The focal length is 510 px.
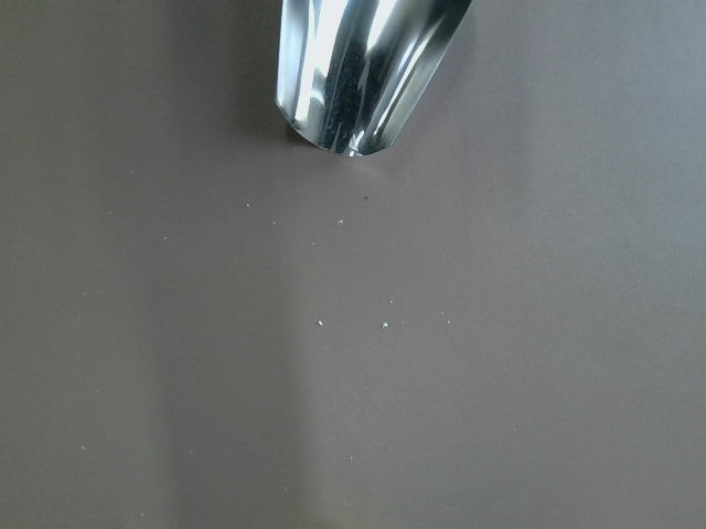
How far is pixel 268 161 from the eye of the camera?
0.987 feet

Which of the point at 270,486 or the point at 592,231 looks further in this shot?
the point at 270,486

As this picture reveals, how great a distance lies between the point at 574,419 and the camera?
0.311 m

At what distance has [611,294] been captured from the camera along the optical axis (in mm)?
302

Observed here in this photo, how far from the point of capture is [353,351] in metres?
0.311

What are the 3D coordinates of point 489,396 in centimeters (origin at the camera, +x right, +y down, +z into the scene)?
(8.2, 8.1, 31.1)

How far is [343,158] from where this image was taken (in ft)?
0.981

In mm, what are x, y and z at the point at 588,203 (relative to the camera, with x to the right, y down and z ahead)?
(136, -35, 297)

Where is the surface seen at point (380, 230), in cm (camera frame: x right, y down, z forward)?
(1.5, -1.9, 30.3)

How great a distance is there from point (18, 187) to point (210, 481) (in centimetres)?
21.6

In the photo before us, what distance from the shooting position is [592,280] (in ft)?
0.989

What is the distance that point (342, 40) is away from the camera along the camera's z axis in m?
0.270

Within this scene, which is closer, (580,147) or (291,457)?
(580,147)

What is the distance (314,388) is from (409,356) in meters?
0.062

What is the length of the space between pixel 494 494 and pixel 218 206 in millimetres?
245

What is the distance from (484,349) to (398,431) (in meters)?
0.073

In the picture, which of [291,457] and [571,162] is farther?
[291,457]

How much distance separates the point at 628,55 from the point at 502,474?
25.8cm

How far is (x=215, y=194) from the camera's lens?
0.998ft

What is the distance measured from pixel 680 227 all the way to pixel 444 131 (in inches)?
5.85

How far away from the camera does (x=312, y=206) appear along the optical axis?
303 mm
